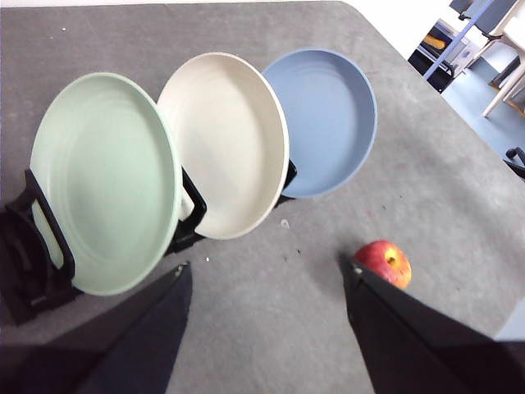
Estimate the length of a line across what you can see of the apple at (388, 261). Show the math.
True size ~ 6.8 cm
Edge pixels: (365, 245), (410, 276)
Apparent size = sqrt((410 - 365)**2 + (276 - 245)**2) = 55 px
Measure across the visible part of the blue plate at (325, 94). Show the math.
True size ~ 18.6 cm
Edge pixels: (313, 49), (336, 187)
Apparent size = sqrt((336 - 313)**2 + (187 - 49)**2) = 140 px
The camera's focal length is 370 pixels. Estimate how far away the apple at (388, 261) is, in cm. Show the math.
Distance = focal length * true size / apparent size = 370 * 6.8 / 55 = 45.7 cm
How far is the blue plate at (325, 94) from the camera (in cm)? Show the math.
Distance = focal length * true size / apparent size = 370 * 18.6 / 140 = 49.2 cm
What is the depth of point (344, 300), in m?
0.491
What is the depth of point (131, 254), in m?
0.347
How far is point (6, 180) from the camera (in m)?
0.423
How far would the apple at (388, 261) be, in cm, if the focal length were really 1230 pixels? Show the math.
Distance = focal length * true size / apparent size = 1230 * 6.8 / 55 = 152.1 cm
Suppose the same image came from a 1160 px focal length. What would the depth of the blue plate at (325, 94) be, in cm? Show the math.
Distance = focal length * true size / apparent size = 1160 * 18.6 / 140 = 154.1 cm
